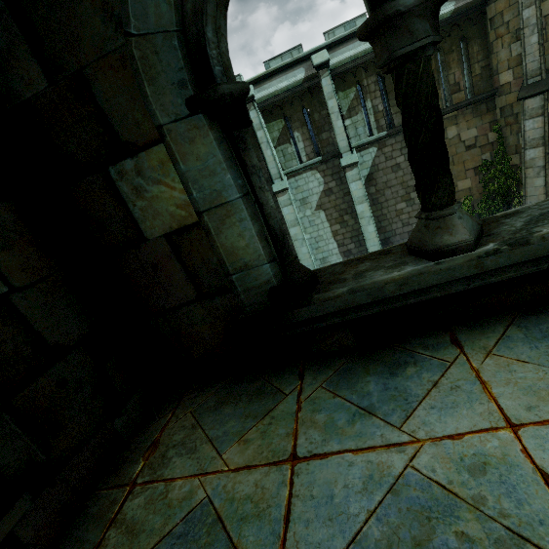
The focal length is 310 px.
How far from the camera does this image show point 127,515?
1.43m

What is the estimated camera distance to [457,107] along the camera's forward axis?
561 inches

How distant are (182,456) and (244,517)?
55 cm

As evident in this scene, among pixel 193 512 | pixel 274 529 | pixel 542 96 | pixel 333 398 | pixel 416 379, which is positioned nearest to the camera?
pixel 274 529

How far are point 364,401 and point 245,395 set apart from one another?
29.1 inches

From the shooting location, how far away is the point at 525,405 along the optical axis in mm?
1154

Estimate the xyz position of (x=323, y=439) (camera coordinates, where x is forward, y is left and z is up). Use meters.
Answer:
(1.38, -0.22, -0.74)

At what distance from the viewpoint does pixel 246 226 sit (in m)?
1.70

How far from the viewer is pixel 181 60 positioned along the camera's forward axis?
57.1 inches

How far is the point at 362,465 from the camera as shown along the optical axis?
47.2 inches

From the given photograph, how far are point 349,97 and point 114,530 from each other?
56.2 feet

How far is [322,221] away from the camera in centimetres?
1707

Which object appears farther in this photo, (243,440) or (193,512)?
(243,440)

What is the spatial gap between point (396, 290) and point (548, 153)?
52.7 ft

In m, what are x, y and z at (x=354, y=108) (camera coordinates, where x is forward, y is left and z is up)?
(15.07, -3.91, 8.00)

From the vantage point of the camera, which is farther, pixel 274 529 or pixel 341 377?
pixel 341 377

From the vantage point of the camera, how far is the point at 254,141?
16.4m

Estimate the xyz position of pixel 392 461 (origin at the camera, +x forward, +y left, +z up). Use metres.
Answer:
(1.16, -0.46, -0.72)

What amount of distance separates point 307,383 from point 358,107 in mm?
16288

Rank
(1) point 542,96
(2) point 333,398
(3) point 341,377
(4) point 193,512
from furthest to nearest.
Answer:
1. (1) point 542,96
2. (3) point 341,377
3. (2) point 333,398
4. (4) point 193,512

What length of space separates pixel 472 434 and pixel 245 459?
3.20 feet

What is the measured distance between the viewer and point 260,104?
15.5 metres

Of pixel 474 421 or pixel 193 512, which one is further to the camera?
pixel 193 512
